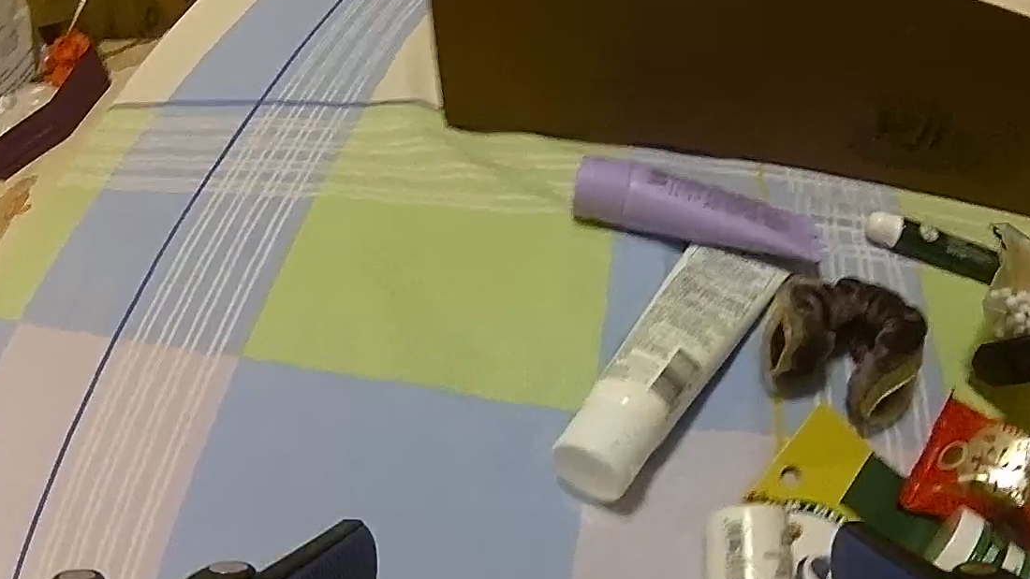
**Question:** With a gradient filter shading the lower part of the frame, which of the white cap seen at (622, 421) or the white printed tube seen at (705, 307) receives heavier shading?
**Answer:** The white cap

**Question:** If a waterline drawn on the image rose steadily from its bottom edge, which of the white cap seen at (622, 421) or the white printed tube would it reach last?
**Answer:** The white printed tube

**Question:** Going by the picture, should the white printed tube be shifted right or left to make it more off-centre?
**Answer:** Right

